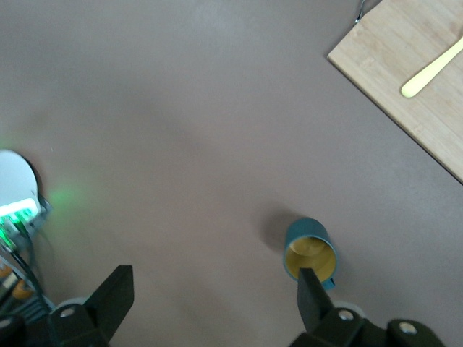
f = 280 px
**Question:** To put the cup at column 310, row 254 at the image centre by turning the camera, should the camera turn right or left?
**Answer:** right

**Question:** If the cup at column 310, row 254 were shoved to the right across the picture, would it head toward the middle or the edge?
**Answer:** the edge

